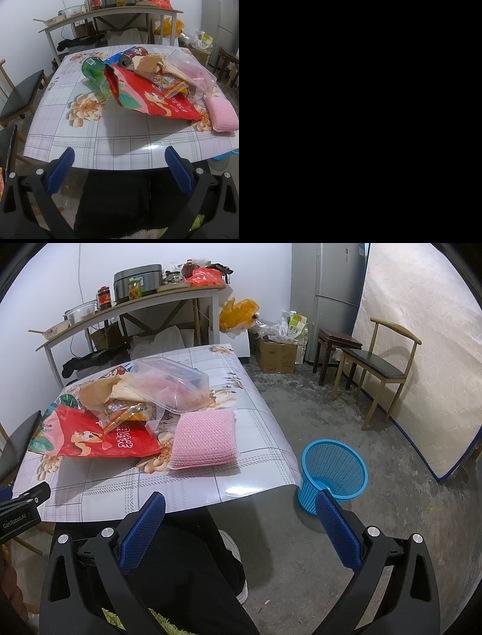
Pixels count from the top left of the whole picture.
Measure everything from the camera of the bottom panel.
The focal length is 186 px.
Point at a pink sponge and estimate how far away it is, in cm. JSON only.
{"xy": [205, 439], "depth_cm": 23.4}
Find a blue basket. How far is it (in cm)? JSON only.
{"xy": [334, 466], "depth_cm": 65.4}
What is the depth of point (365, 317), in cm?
108.7
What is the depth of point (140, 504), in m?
0.20
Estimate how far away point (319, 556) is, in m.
0.53
